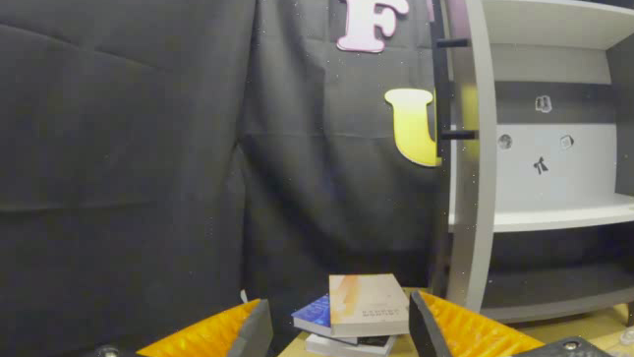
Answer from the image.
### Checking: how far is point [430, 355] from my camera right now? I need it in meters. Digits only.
0.101

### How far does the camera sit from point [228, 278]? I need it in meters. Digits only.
0.997

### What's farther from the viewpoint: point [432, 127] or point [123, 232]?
point [432, 127]

